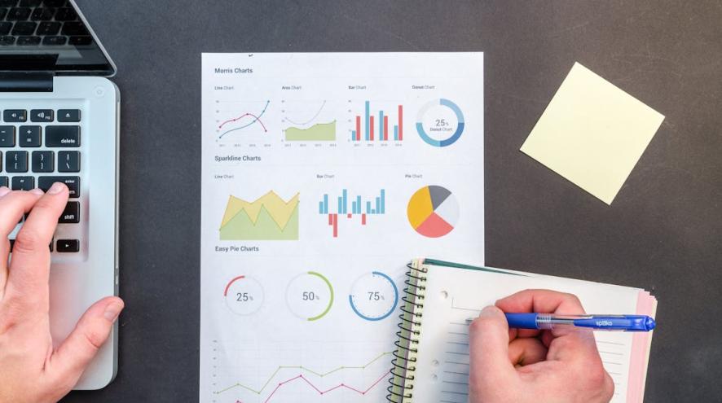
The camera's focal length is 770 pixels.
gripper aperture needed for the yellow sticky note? roughly 3.5 in
